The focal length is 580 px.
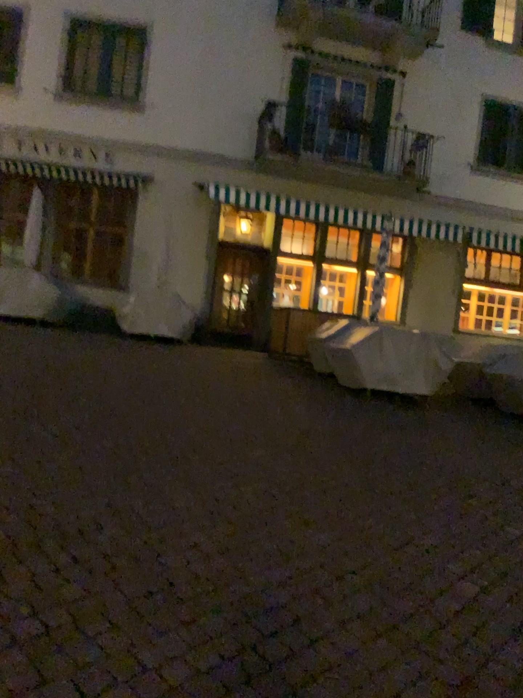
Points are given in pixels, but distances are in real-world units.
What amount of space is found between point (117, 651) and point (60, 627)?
0.24 meters

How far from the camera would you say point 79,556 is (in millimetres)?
2412

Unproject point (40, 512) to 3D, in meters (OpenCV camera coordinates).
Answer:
(-1.04, 0.81, 2.75)

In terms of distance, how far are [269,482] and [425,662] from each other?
67.5 inches

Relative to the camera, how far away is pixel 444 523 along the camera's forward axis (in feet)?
10.9

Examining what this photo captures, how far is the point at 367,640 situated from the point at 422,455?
2.88m

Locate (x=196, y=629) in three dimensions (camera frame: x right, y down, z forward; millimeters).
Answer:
(-224, 1001, 2014)

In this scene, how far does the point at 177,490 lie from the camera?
10.6 ft

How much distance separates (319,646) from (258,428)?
2.80 metres

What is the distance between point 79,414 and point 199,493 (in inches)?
51.2

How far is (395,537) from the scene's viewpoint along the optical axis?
9.96 ft

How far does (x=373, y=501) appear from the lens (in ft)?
11.7

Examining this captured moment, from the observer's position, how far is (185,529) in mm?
2793

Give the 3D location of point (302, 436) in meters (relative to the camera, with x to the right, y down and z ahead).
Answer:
(0.35, 0.79, 4.83)

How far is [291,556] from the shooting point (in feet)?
8.79

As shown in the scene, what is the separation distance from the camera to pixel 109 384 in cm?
496

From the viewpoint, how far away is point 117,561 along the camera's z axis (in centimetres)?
241
